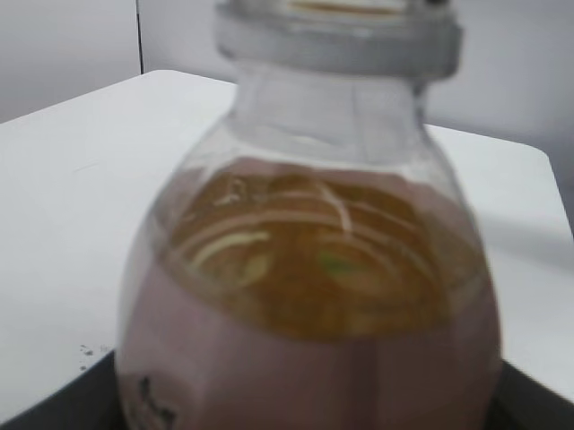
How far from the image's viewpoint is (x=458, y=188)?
17.58 inches

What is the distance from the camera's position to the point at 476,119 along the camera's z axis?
1.936ft

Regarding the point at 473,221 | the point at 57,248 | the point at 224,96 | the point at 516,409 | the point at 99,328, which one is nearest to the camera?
the point at 516,409

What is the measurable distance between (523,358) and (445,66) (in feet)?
1.35

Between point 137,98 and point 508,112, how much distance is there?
19.20 inches

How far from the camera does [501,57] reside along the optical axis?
545 millimetres

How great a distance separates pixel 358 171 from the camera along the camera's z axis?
17.60 inches

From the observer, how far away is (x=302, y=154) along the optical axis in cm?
46.3

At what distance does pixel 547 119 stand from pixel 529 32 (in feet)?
0.36

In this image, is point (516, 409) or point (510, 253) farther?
point (510, 253)

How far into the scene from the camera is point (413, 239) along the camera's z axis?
37.2 cm

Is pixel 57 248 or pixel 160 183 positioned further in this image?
pixel 160 183

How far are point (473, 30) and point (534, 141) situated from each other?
0.16m

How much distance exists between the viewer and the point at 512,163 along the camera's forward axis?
519mm

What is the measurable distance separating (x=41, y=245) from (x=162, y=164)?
151 mm

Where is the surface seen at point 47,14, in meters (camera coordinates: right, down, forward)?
(-0.323, -0.251, 0.600)

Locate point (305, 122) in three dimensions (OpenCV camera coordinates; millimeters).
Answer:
(20, -87, 491)

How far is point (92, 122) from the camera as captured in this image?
522mm

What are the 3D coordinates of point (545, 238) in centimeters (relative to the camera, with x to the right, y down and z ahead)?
(22.6, 3.4, 38.9)

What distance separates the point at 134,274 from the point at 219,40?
1.462ft

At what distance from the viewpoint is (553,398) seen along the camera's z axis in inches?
3.07

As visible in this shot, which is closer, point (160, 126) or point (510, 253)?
point (510, 253)

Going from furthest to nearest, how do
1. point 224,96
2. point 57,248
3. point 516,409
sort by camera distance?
point 224,96 → point 57,248 → point 516,409
